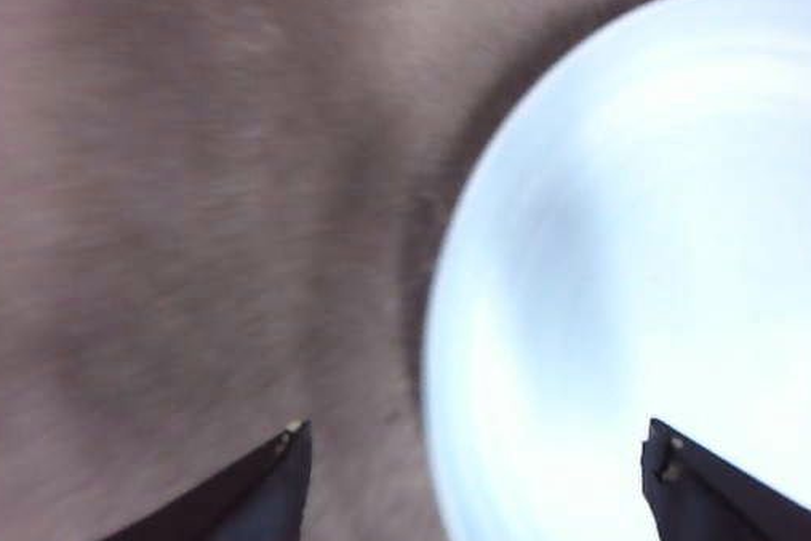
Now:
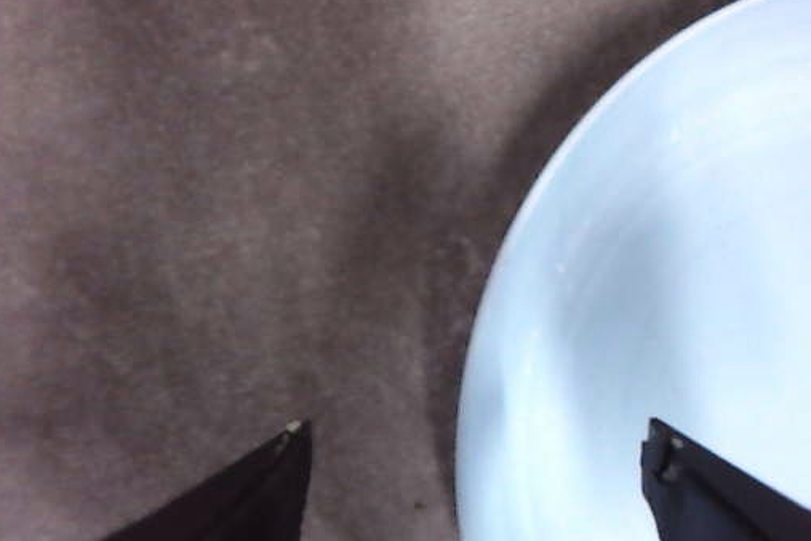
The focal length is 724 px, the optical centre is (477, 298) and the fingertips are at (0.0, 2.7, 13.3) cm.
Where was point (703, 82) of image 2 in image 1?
[627, 68]
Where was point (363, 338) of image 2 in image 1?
[345, 275]
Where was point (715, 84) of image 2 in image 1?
[637, 70]
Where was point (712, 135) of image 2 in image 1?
[633, 113]
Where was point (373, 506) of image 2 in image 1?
[351, 420]
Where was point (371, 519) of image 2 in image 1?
[350, 431]
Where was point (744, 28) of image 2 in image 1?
[657, 26]
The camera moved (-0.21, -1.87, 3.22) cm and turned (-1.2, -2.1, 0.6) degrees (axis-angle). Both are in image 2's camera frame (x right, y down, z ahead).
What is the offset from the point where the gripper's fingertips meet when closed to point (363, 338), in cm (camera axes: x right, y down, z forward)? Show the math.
Same point in image 1: (345, 275)
Lens distortion: small
Corrected for the turn = (345, 275) rotated by (1.2, 2.1, -0.6) degrees = (372, 261)
Disparity in y = 261 - 338 = -77 px
Pixels from centre = 261 - 298 = -37 px
Depth = (focal length * move down - pixels from centre * move ahead) / disparity = (724 * (-1.87) - (-37) * 3.22) / (-77) = (-1353.88 - (-119.14)) / (-77) = -1234.74 / (-77) = 16.0 cm
Right of the camera = (x - centre x) * depth / focal length = (363 - 477) * 16.0 / 724 = -2.5 cm
Down from the camera = (y - centre y) * depth / focal length = (338 - 298) * 16.0 / 724 = 0.9 cm
From the fingertips = (right, down, depth) - fingertips = (-2.5, 0.9, 16.0) - (0.0, 2.7, 13.3) = (-2.5, -1.8, 2.7) cm
Between the fingers? no
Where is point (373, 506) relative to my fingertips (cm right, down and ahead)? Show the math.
Same point in image 1: (351, 420)
Lens distortion: small
Corrected for the turn = (351, 420) rotated by (1.2, 2.1, -0.6) degrees = (380, 405)
Disparity in y = 405 - 506 = -101 px
Pixels from centre = 405 - 298 = 107 px
Depth = (focal length * move down - pixels from centre * move ahead) / disparity = (724 * (-1.87) - 107 * 3.22) / (-101) = (-1353.88 - 344.54) / (-101) = -1698.42 / (-101) = 16.8 cm
Right of the camera = (x - centre x) * depth / focal length = (373 - 477) * 16.8 / 724 = -2.4 cm
Down from the camera = (y - centre y) * depth / focal length = (506 - 298) * 16.8 / 724 = 4.8 cm
From the fingertips = (right, down, depth) - fingertips = (-2.4, 4.8, 16.8) - (0.0, 2.7, 13.3) = (-2.4, 2.1, 3.5) cm
Between the fingers? no
